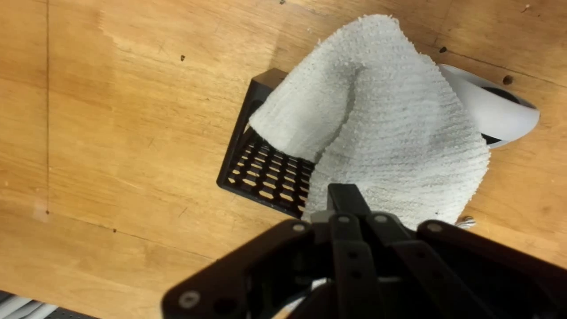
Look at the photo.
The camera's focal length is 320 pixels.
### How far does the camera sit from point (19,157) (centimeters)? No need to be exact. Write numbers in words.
thirty-nine centimetres

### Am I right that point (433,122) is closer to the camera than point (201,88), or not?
yes

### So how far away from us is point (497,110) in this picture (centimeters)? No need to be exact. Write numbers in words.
twenty-four centimetres

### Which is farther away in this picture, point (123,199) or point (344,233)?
point (123,199)

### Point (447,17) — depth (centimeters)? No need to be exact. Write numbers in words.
thirty centimetres

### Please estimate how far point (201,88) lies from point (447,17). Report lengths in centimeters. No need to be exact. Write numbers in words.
twenty-five centimetres

